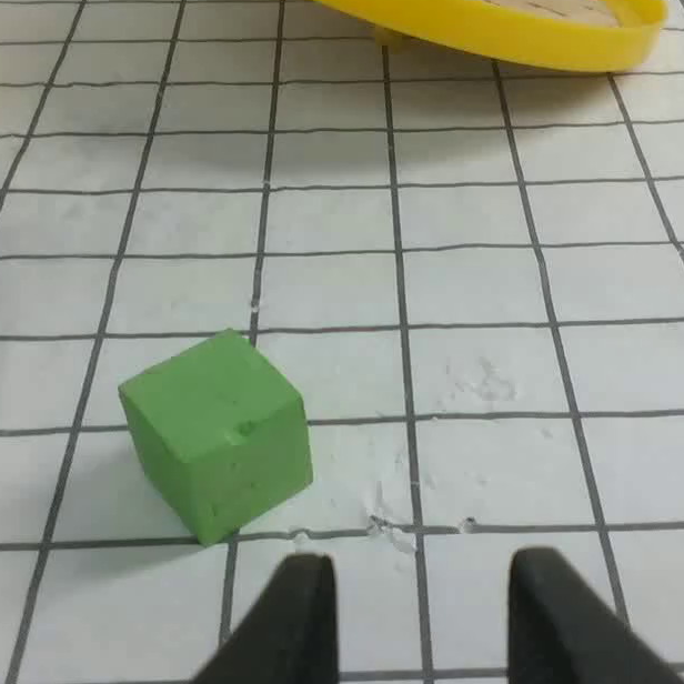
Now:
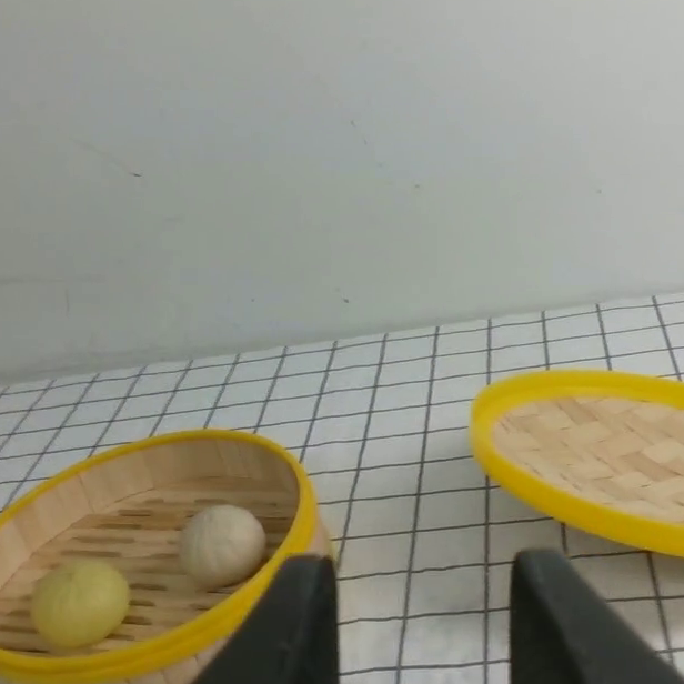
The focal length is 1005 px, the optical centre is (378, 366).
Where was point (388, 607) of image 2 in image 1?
[6, 123]
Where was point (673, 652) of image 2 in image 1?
[398, 188]
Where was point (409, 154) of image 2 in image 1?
out of view
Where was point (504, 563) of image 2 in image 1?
[189, 83]
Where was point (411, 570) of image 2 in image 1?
[52, 83]
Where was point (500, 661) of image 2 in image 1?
[160, 190]
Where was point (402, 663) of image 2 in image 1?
[10, 186]
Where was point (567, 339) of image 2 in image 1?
out of view
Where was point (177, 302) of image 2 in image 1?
out of view
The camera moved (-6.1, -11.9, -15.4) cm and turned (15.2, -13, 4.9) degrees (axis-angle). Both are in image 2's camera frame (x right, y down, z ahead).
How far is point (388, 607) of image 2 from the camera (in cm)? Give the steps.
Same point in image 1: (6, 123)
Lens distortion: small
Without the rotation = (6, 123) rotated by (-15.2, 13, -4.9) degrees = (249, 421)
Shift in y = 421 − 607 = -186 px
Pixels from centre = 421 − 366 = 55 px
Depth = (focal length × move down − pixels from centre × move ahead) / shift = (1005 × (-11.9) − 55 × (-15.4)) / (-186) = (-11959.5 − (-847)) / (-186) = -11112.5 / (-186) = 59.7 cm
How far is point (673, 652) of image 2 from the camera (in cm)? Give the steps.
Same point in image 1: (398, 188)
Lens distortion: small
Without the rotation = (398, 188) rotated by (-15.2, 13, -4.9) degrees = (626, 445)
Shift in y = 445 − 652 = -207 px
Pixels from centre = 445 − 366 = 79 px
Depth = (focal length × move down − pixels from centre × move ahead) / shift = (1005 × (-11.9) − 79 × (-15.4)) / (-207) = (-11959.5 − (-1216.6)) / (-207) = -10742.9 / (-207) = 51.9 cm
